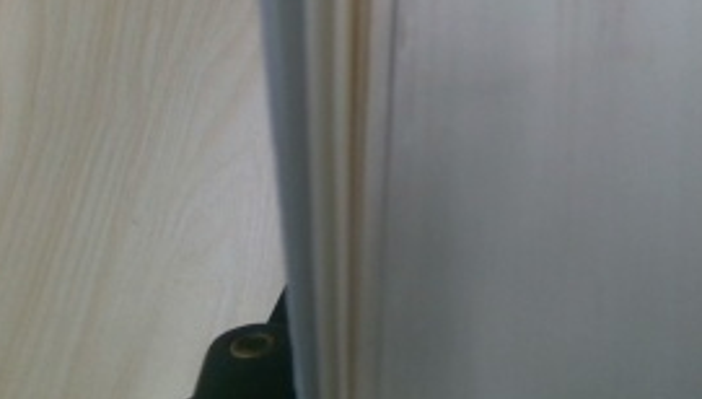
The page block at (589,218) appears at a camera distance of 54 millimeters.
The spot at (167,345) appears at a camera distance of 275 millimeters.
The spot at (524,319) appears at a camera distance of 56 millimeters.
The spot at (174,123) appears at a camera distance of 290 millimeters.
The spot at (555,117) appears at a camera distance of 54 millimeters.
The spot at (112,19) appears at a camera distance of 298 millimeters.
